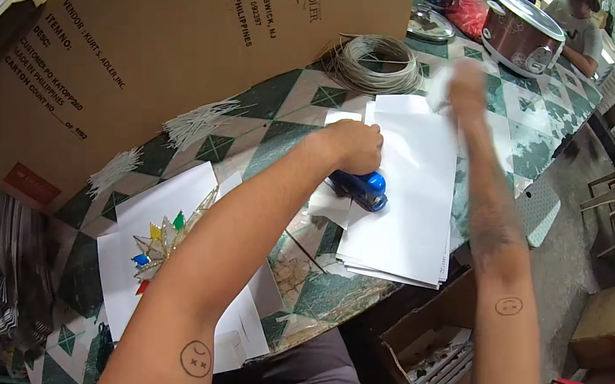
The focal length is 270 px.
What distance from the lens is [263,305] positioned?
36.5 cm

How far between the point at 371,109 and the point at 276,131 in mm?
193

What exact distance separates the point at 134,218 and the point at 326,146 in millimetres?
391

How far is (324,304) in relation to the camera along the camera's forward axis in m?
0.364

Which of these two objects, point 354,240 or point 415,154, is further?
point 415,154

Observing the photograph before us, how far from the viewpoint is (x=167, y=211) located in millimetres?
434

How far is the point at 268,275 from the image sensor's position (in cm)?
36.7

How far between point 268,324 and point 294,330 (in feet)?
0.131

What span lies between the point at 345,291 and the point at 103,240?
461mm

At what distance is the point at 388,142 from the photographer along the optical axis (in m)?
0.468

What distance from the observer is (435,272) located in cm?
36.1

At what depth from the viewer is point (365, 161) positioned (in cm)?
34.8

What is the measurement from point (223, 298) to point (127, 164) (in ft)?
1.481

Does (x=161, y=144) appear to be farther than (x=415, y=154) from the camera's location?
Yes

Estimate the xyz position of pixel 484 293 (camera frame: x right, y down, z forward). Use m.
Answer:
(0.235, 0.130, 0.277)

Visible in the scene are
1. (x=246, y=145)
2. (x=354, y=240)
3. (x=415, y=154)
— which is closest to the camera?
(x=354, y=240)

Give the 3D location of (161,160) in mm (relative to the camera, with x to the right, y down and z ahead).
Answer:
(-305, -71, 496)

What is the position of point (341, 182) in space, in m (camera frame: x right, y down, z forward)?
(0.055, -0.016, 0.439)

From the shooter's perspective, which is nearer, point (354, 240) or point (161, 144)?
point (354, 240)

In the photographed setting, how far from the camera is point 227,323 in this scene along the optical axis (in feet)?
1.171

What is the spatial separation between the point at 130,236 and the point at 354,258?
40.5 centimetres

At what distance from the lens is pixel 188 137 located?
0.504 meters

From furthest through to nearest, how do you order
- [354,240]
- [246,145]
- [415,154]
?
1. [246,145]
2. [415,154]
3. [354,240]
